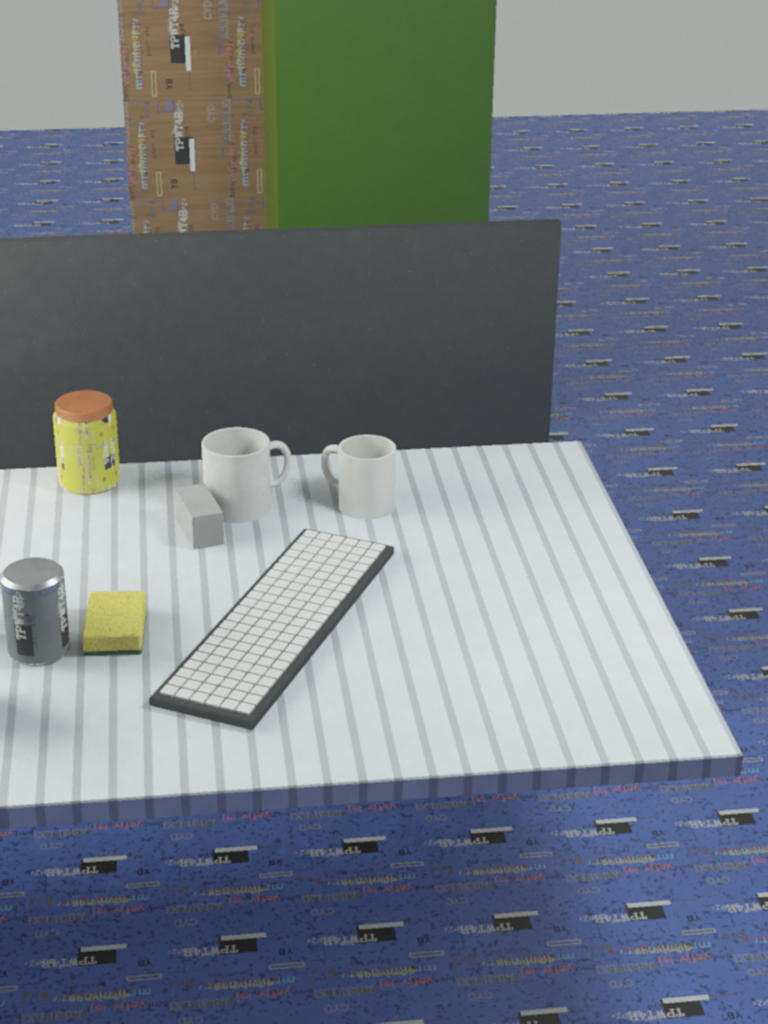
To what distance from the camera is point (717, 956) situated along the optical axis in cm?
272.5

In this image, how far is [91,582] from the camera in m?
2.288

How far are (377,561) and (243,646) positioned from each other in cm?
26.3

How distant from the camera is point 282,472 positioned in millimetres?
2482

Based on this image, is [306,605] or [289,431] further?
[289,431]

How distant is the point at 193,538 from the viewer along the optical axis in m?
2.356

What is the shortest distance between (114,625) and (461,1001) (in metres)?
0.879

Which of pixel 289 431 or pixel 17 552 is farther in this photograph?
pixel 289 431

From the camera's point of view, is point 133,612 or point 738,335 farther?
point 738,335

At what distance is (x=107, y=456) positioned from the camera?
8.137 ft

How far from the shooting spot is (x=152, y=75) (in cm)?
430.1

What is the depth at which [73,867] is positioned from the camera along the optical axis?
289.7cm

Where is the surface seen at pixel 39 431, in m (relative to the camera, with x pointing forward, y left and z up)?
(2.814, 0.539, 0.126)

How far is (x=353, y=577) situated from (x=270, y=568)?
110mm

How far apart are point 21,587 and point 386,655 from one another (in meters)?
0.435

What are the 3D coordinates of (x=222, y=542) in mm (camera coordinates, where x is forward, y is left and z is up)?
(2375, 213, -40)

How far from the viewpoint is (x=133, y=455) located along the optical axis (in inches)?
112.37

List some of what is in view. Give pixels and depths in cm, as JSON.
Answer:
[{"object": "mug", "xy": [241, 472], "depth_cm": 239.7}, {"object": "jar", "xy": [86, 442], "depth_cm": 245.4}]
